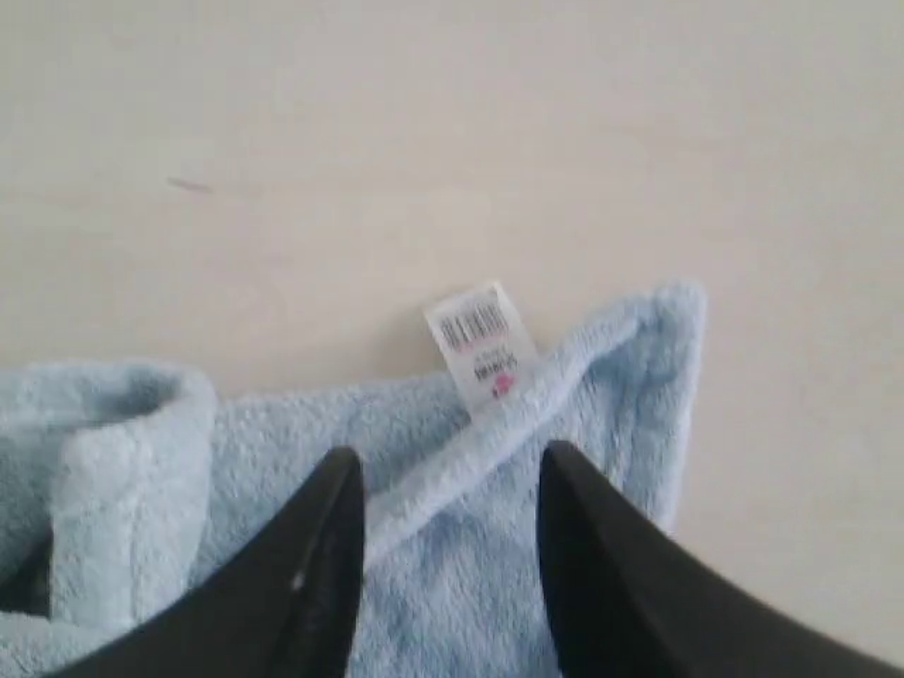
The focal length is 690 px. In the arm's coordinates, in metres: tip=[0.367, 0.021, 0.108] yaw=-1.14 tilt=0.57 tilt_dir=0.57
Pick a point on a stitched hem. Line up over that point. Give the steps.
Stitched hem: at (565, 370)
Where the gripper would land: (471, 476)
Offset right in the picture: about 0.030 m
Offset up in the picture: about 0.035 m
Picture right, in the arm's axes = (cos(yaw), sin(yaw)) = (cos(-1.14), sin(-1.14)) = (0.418, -0.909)
Picture up, in the arm's axes = (-sin(yaw), cos(yaw)) = (0.909, 0.418)
Move = offset right * picture right + offset up * picture up = 0.030 * (0.418, -0.909) + 0.035 * (0.909, 0.418) = (0.044, -0.013) m
New position = tip + move = (0.367, 0.021) + (0.044, -0.013) = (0.411, 0.008) m
Length of the move = sqrt(0.044^2 + (-0.013)^2) = 0.046 m
Lined up before the move (within 0.02 m)? 0.046 >= 0.02, so no
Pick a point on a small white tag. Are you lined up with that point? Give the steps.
Small white tag: at (480, 343)
Where the gripper would land: (471, 476)
Offset right in the picture: about 0.002 m
Offset up in the picture: about 0.043 m
Picture right, in the arm's axes = (cos(yaw), sin(yaw)) = (cos(-1.14), sin(-1.14)) = (0.418, -0.909)
Picture up, in the arm's axes = (-sin(yaw), cos(yaw)) = (0.909, 0.418)
Move = offset right * picture right + offset up * picture up = 0.002 * (0.418, -0.909) + 0.043 * (0.909, 0.418) = (0.040, 0.016) m
New position = tip + move = (0.367, 0.021) + (0.040, 0.016) = (0.407, 0.037) m
Length of the move = sqrt(0.040^2 + 0.016^2) = 0.043 m
Lined up (within 0.02 m)? 0.043 >= 0.02, so no
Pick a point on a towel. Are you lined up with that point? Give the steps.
Towel: at (452, 567)
Where the gripper would land: (471, 476)
Offset right in the picture: about -0.006 m
Offset up in the picture: about -0.027 m
Picture right, in the arm's axes = (cos(yaw), sin(yaw)) = (cos(-1.14), sin(-1.14)) = (0.418, -0.909)
Picture up, in the arm's axes = (-sin(yaw), cos(yaw)) = (0.909, 0.418)
Move = offset right * picture right + offset up * picture up = -0.006 * (0.418, -0.909) + (-0.027) * (0.909, 0.418) = (-0.027, -0.006) m
New position = tip + move = (0.367, 0.021) + (-0.027, -0.006) = (0.340, 0.015) m
Length of the move = sqrt((-0.027)^2 + (-0.006)^2) = 0.028 m
Lined up (within 0.02 m)? 0.028 >= 0.02, so no
